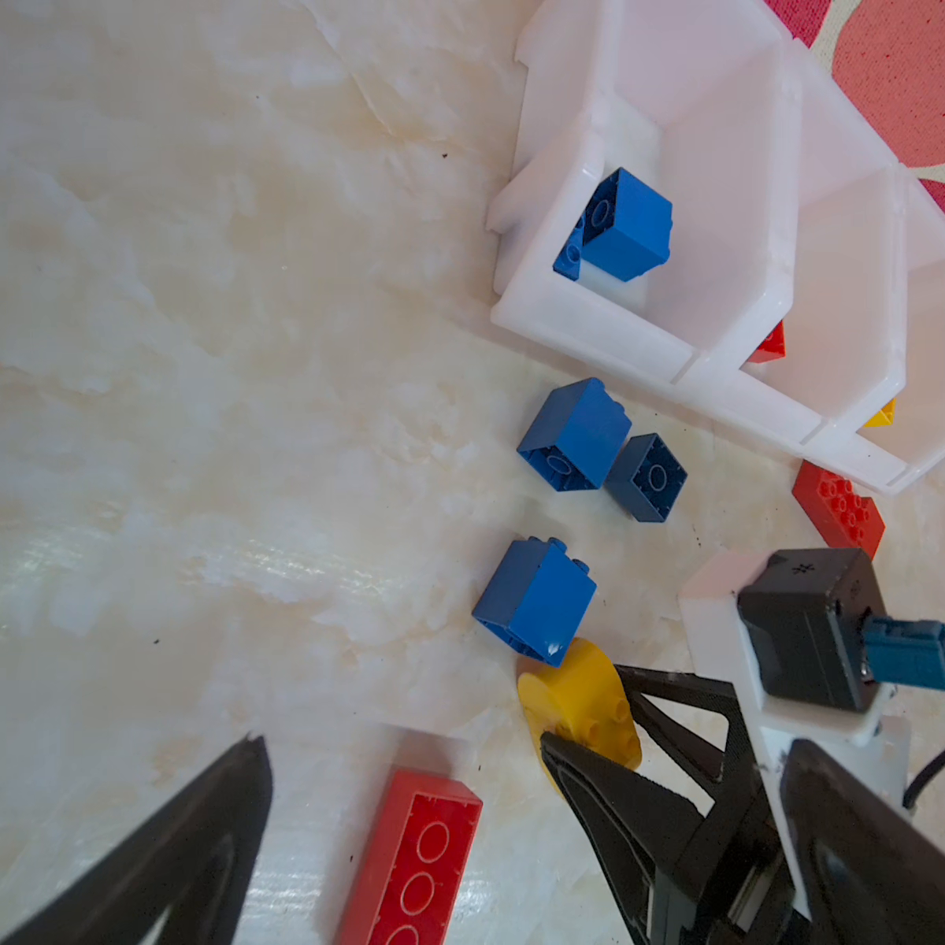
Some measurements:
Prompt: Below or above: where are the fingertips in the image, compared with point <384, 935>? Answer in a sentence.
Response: In the image, the fingertips are above point <384, 935>.

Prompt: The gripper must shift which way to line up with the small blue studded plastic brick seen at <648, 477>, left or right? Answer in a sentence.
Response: Relative to my fingers, the small blue studded plastic brick seen at <648, 477> is on my right.

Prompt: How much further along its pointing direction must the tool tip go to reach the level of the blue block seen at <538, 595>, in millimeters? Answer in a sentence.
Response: Depth-wise, along the approach, the blue block seen at <538, 595> lies in front of the fingers by 109mm.

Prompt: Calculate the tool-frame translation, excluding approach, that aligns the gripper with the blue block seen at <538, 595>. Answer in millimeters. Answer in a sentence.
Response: To center the blue block seen at <538, 595> on the tool axis, the gripper moves 5mm to the right and 55mm down.

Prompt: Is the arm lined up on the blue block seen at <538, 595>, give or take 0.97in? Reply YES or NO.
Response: NO.

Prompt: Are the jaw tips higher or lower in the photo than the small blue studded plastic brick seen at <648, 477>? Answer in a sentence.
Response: The jaw tips are lower in the photo.

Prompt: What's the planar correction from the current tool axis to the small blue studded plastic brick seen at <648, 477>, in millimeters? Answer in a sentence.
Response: To line the gripper up with the small blue studded plastic brick seen at <648, 477> in its own frame, it should move 63mm to the right and 41mm down.

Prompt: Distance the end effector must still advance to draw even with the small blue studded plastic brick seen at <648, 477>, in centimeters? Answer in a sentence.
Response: Counting only the direction the gripper points, the small blue studded plastic brick seen at <648, 477> is ahead of the jaw tips by 17.8cm.

